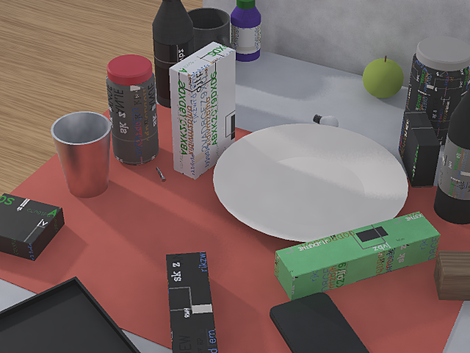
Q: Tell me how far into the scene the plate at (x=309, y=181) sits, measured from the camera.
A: roughly 45.0 in
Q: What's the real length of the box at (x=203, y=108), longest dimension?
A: roughly 6.7 in
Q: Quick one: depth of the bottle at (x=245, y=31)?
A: roughly 54.1 in
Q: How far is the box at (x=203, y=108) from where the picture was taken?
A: roughly 43.3 in
